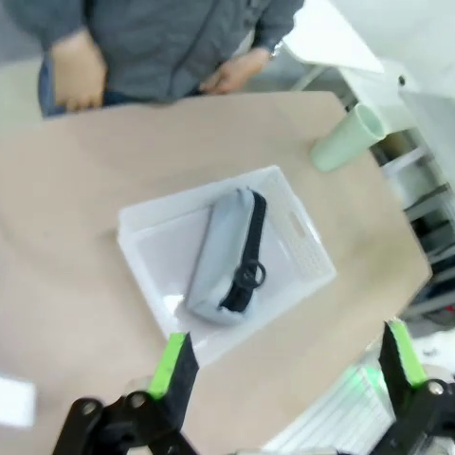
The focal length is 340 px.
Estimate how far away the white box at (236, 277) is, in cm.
46.9
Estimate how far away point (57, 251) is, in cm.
39.1
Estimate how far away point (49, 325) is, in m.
0.355
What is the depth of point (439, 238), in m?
1.856
